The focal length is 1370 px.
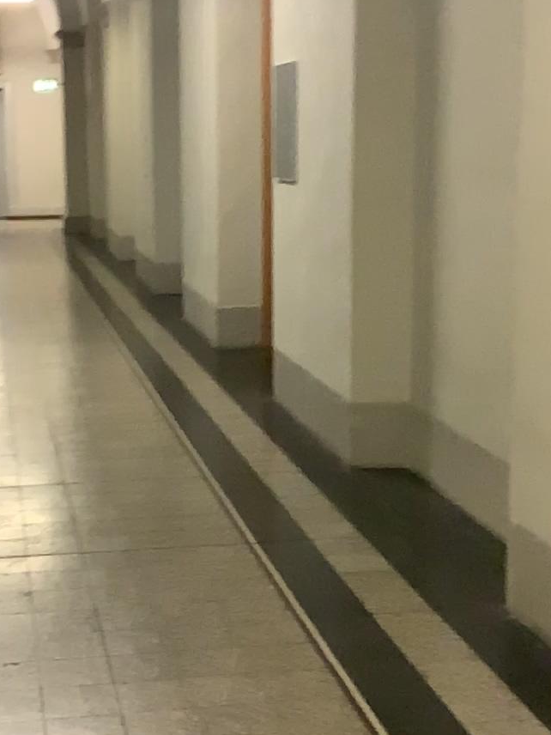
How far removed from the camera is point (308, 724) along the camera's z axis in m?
3.48

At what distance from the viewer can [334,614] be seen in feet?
13.9

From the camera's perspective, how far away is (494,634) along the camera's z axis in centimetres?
409

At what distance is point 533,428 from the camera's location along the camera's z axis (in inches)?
166

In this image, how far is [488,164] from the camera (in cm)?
506

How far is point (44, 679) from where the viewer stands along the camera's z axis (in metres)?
3.71
